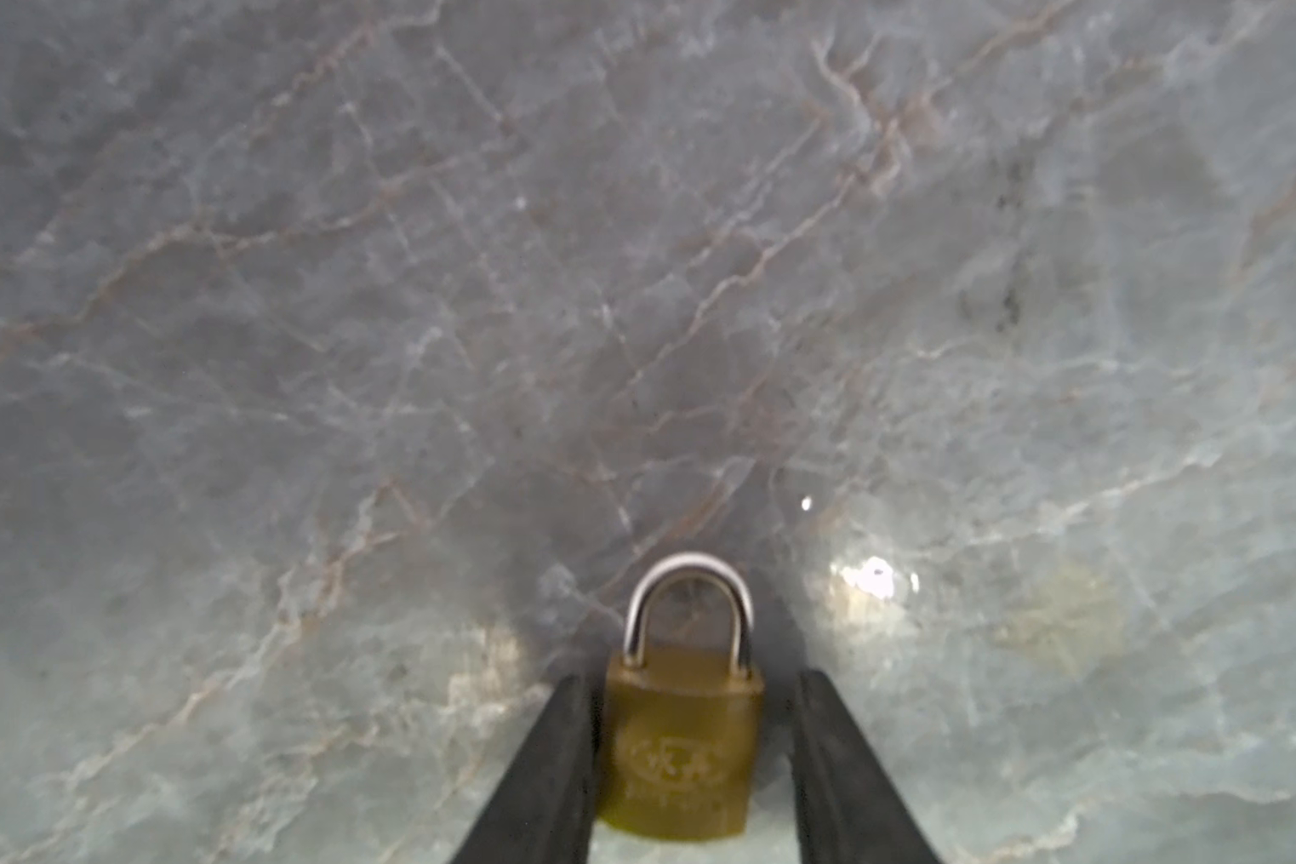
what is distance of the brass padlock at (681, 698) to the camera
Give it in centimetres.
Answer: 9
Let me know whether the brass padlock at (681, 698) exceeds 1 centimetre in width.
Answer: yes
